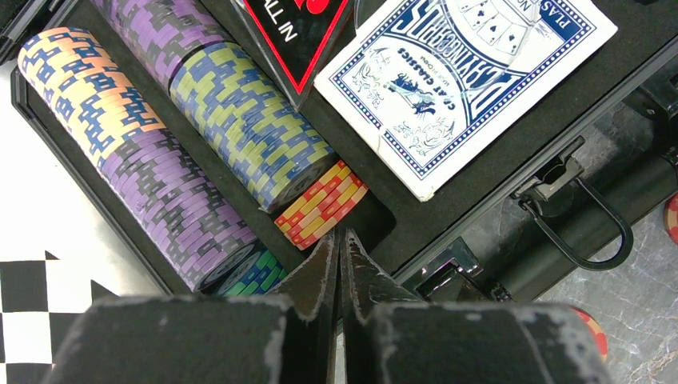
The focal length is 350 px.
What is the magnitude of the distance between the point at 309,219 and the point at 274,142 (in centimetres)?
3.3

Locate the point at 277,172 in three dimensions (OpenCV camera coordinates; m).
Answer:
(-0.026, -0.008, 0.132)

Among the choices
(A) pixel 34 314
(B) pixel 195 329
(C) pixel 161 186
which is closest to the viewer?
(B) pixel 195 329

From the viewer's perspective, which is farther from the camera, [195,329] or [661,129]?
[661,129]

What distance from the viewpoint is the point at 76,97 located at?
0.494 feet

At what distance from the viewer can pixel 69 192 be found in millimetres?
188

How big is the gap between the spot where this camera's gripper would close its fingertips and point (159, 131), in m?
0.09

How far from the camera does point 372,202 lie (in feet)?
0.48

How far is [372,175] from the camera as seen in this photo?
142mm

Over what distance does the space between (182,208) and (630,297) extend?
0.22 m

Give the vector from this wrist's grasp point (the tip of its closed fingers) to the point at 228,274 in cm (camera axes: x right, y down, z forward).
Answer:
(-5.0, 1.8, 0.6)

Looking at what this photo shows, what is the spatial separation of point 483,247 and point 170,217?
153 mm

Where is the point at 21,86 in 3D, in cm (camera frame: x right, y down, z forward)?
(-16.6, -5.5, 17.6)

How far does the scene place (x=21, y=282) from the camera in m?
0.24

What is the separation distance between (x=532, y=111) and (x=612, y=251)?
99 mm

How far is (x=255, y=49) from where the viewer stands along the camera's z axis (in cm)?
14.5

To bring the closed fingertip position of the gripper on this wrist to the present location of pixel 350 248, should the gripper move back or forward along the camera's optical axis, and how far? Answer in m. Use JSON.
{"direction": "back", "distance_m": 0.034}

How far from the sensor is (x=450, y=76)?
126 mm

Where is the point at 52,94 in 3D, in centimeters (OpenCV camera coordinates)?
(-13.1, -4.4, 15.4)

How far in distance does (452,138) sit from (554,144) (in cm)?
3.8

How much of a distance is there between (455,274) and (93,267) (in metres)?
0.18

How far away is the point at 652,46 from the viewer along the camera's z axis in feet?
0.40

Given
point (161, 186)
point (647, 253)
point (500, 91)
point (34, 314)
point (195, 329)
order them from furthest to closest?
point (34, 314)
point (647, 253)
point (161, 186)
point (500, 91)
point (195, 329)

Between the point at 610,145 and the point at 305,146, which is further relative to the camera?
the point at 610,145

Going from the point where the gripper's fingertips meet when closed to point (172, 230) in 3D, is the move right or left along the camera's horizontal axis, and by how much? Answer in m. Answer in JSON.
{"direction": "left", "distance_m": 0.070}

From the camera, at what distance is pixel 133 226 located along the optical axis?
0.545ft

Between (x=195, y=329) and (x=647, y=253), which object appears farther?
(x=647, y=253)
